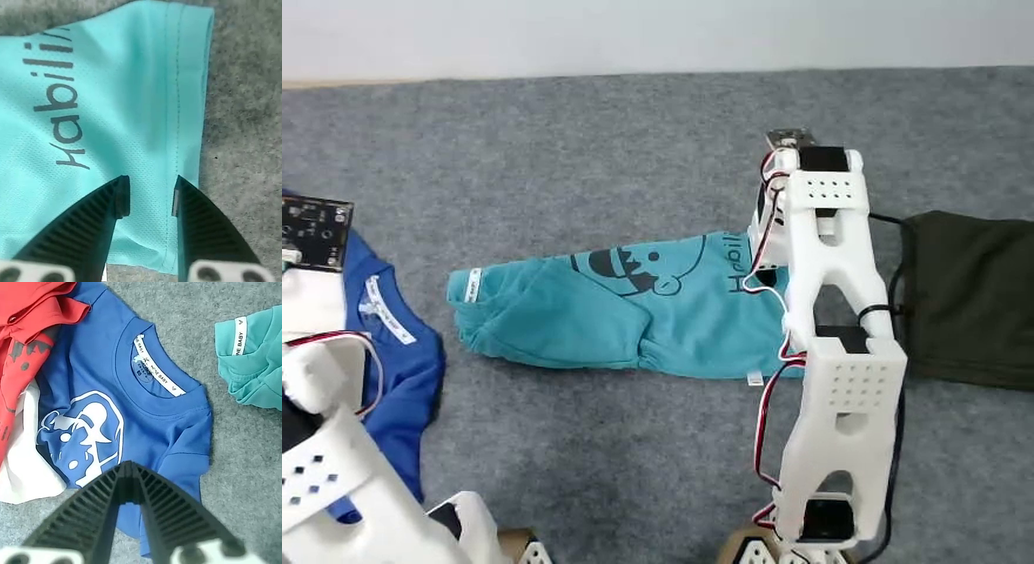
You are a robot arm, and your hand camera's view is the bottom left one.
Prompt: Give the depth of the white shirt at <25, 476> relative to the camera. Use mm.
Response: 317 mm

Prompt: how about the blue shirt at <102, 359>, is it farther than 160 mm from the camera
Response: yes

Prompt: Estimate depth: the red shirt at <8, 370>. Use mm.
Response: 302 mm

